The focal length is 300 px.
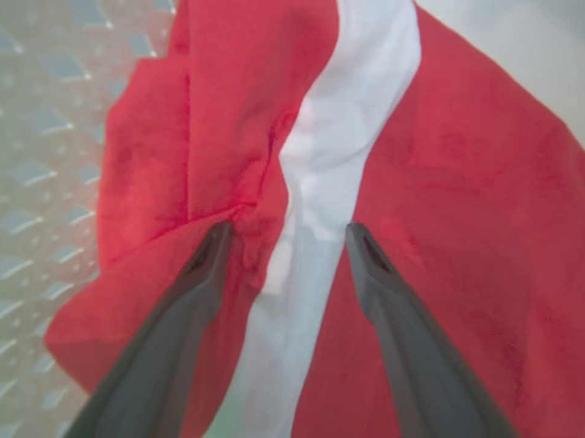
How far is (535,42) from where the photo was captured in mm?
109

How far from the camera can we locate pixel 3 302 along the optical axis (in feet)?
0.28

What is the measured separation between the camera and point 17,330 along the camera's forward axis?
9.4 cm

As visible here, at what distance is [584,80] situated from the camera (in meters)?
0.11

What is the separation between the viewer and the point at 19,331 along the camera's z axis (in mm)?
94

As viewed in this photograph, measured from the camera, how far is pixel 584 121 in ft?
0.36

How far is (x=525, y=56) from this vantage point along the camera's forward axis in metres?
0.11

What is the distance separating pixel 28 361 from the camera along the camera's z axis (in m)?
0.10

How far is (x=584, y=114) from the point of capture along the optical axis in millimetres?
111
